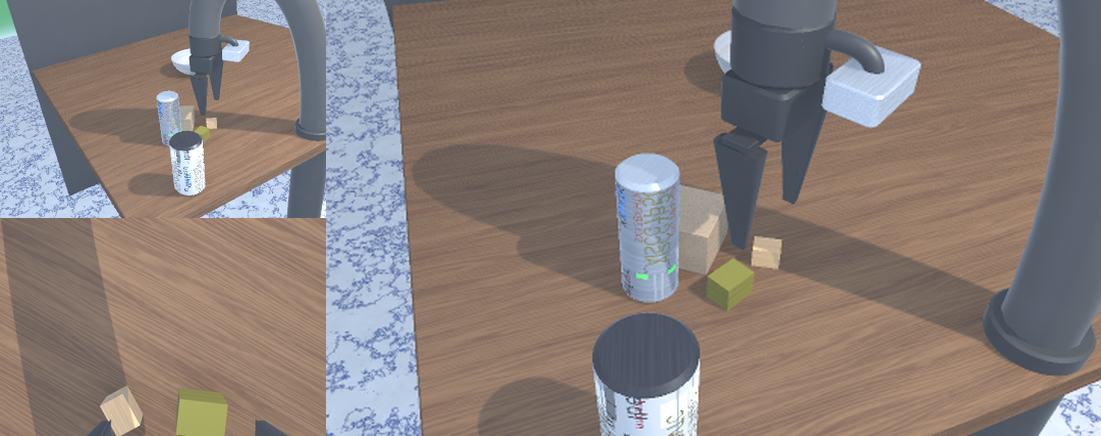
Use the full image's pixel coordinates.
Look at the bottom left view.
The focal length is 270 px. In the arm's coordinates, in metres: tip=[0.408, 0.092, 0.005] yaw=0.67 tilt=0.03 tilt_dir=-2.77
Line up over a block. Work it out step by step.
Block: pixel (201, 414)
Spot straight below the gripper: (178, 381)
Gap right in the image ≈ 0.017 m
Gap up in the image ≈ -0.016 m
Image right, in the arm's axes = (cos(yaw), sin(yaw)) = (cos(0.67), sin(0.67)) = (0.784, 0.621)
Image up, in the arm's axes = (-sin(yaw), cos(yaw)) = (-0.621, 0.784)
Move = gap right * image right + gap up * image up = 0.017 * (0.784, 0.621) + (-0.016) * (-0.621, 0.784) = (0.023, -0.002) m
Goal = tip + move = (0.408, 0.092) + (0.023, -0.002) = (0.431, 0.090) m
Distance to move = sqrt(0.023^2 + (-0.002)^2) = 0.023 m
Lined up before the move (within 0.02 m)? 0.023 >= 0.02, so no
